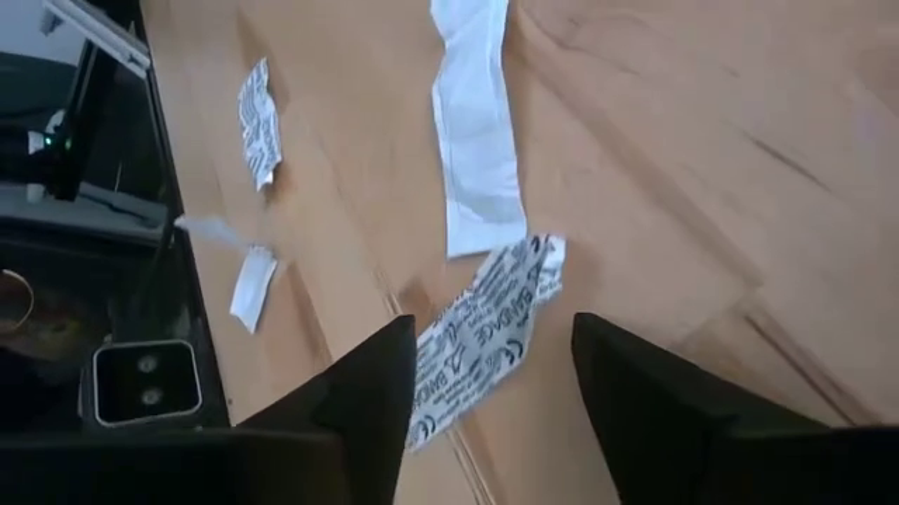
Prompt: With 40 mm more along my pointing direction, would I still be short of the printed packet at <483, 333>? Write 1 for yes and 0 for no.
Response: 0

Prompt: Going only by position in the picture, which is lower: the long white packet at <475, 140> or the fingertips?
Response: the fingertips

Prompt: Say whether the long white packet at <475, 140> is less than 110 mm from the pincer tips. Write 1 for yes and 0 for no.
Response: 1

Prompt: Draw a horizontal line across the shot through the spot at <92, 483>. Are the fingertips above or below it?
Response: above

